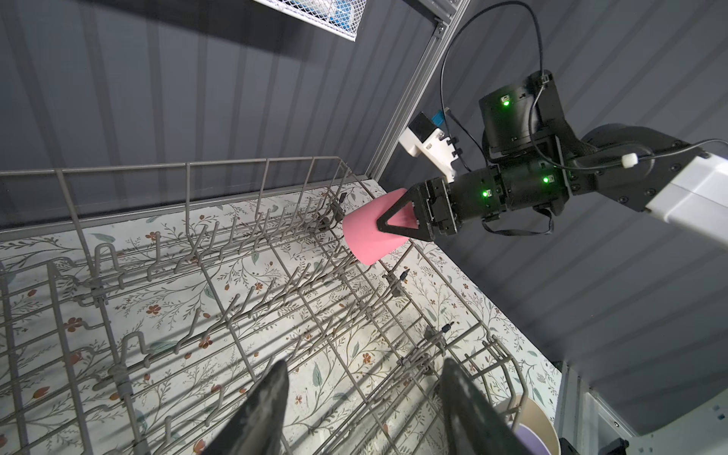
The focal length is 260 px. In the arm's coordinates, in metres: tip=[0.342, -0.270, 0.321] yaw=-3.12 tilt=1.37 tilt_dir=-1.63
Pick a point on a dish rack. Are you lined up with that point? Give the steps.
Dish rack: pixel (170, 387)
Going straight down, the gripper lands: below the picture
Error right in the picture ≈ -0.123 m
Error up in the picture ≈ 0.087 m
Picture right, in the arm's axes = (cos(yaw), sin(yaw)) = (cos(-3.12), sin(-3.12)) = (-1.000, -0.022)
Picture up, in the arm's axes = (-sin(yaw), cos(yaw)) = (0.022, -1.000)
Move = error right × picture right + error up × picture up = -0.123 × (-1.000, -0.022) + 0.087 × (0.022, -1.000) = (0.125, -0.084) m
New position = tip + move = (0.342, -0.270) + (0.125, -0.084) = (0.467, -0.354) m
Length of the move = √(0.125² + (-0.084)²) = 0.151 m
Lined up (within 0.02 m)? 0.151 ≥ 0.02, so no
